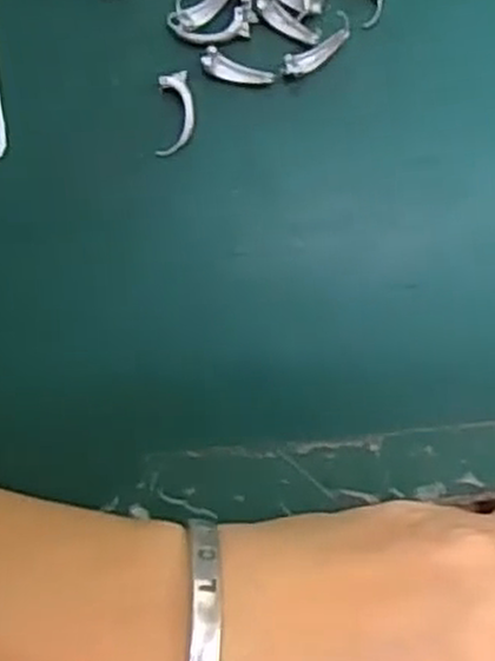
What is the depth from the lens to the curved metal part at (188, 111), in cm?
24.1
